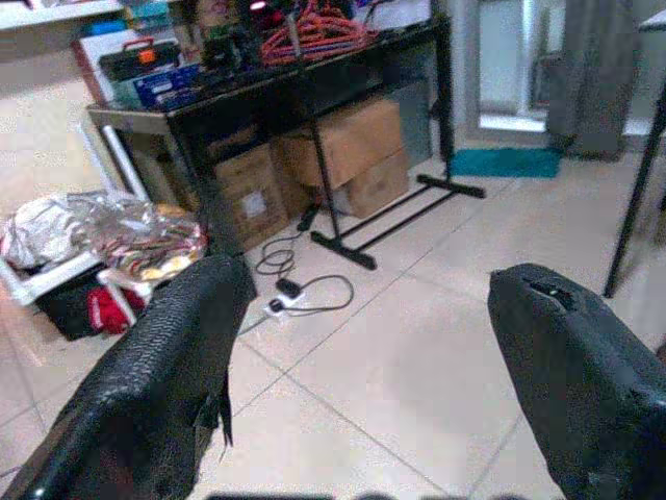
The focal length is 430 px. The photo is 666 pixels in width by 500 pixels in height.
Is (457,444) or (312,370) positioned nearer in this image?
(457,444)

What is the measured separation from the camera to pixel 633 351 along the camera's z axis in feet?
0.210

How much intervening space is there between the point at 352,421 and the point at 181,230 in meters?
0.718

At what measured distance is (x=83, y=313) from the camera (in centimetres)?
139.4

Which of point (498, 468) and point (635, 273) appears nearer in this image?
point (498, 468)

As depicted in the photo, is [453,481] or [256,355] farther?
[256,355]

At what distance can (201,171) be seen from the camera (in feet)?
4.013

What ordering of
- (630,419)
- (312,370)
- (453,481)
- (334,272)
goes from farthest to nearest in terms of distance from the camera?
1. (334,272)
2. (312,370)
3. (453,481)
4. (630,419)

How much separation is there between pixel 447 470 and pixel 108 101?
1519 mm

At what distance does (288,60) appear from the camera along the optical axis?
1.304m

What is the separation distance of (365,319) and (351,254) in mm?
310

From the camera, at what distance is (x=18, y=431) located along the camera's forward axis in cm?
115.9

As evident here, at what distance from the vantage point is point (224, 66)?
146.1 centimetres

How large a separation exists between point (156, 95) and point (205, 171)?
1.204 ft

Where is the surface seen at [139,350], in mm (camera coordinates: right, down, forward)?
(-30, 16, 65)

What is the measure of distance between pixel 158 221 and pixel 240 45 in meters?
0.665

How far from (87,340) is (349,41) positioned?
4.191ft

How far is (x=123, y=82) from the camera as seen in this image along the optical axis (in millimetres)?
1373

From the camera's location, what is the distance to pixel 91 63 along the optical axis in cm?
140.5

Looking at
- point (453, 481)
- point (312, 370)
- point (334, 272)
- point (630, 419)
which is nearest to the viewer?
point (630, 419)

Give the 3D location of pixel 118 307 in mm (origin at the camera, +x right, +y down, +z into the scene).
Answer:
(-708, 192, 1368)

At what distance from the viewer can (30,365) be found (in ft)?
4.504

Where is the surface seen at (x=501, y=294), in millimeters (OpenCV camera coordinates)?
(38, 11, 99)
